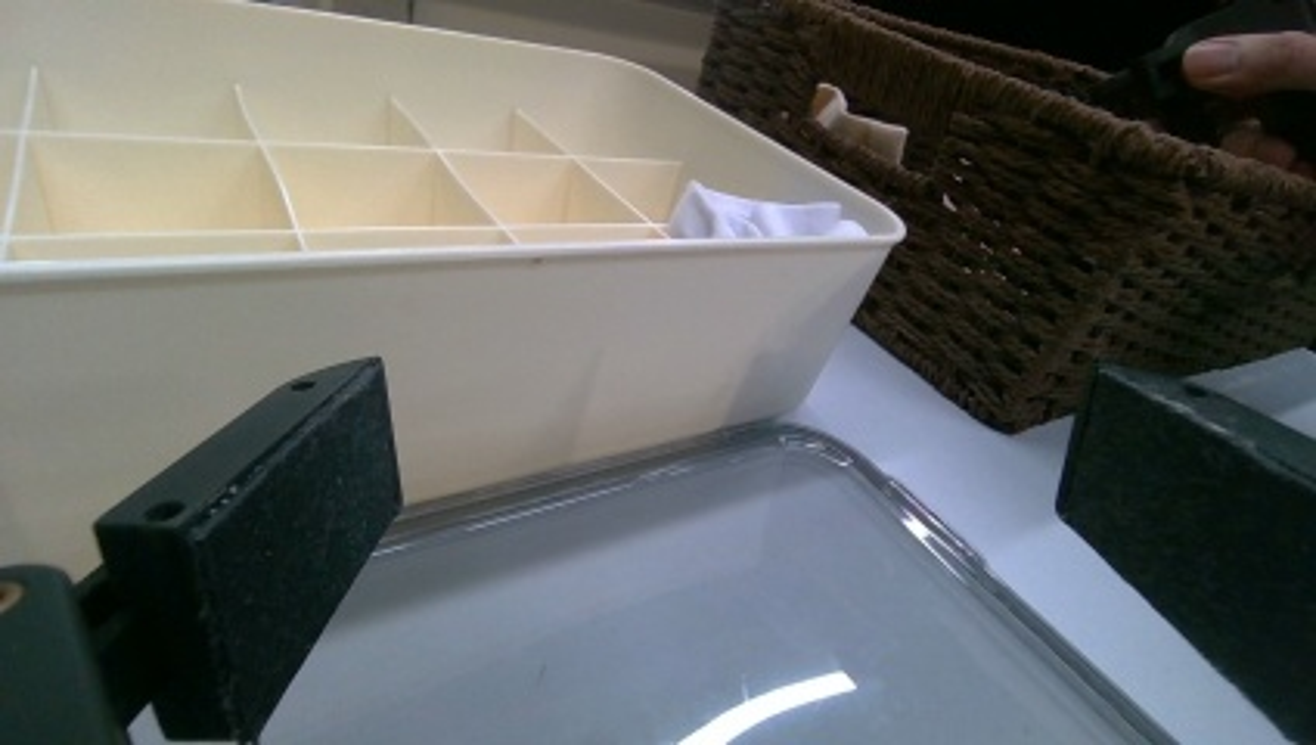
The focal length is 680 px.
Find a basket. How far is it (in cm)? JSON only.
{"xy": [1022, 265], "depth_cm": 25.9}
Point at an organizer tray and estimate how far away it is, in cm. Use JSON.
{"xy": [467, 339], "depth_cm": 14.5}
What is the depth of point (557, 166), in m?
0.275
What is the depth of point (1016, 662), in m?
0.180
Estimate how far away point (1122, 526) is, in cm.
8.0
